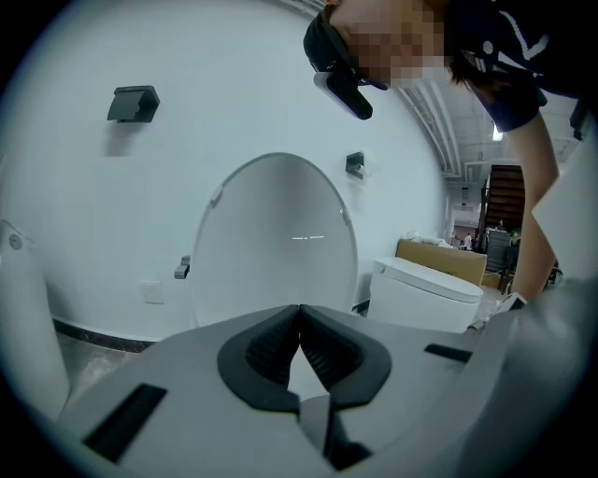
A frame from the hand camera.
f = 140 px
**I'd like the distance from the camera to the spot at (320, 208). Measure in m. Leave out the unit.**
0.318

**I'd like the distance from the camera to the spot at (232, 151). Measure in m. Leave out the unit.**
0.469

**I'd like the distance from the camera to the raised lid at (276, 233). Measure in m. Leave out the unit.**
0.273

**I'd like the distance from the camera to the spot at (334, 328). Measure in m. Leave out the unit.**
0.072

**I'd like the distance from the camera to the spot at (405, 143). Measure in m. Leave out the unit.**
1.087

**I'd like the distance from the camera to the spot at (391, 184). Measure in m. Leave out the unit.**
1.004

